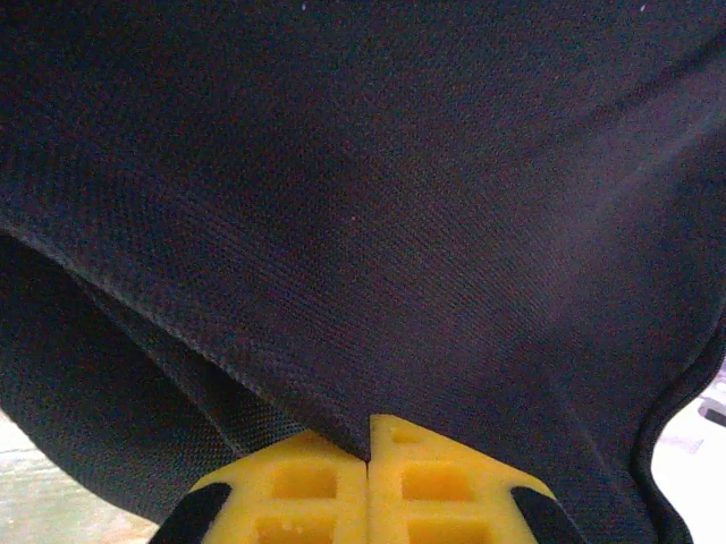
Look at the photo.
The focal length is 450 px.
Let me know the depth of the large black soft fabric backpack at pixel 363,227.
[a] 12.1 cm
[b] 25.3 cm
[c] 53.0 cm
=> a
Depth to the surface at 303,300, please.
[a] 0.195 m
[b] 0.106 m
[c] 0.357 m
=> b
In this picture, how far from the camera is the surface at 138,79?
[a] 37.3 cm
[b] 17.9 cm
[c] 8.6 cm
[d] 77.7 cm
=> c
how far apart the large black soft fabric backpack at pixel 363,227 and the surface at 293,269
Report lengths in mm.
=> 25 mm
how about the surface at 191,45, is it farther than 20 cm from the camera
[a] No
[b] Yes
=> a
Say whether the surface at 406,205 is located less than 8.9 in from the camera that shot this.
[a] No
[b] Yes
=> b
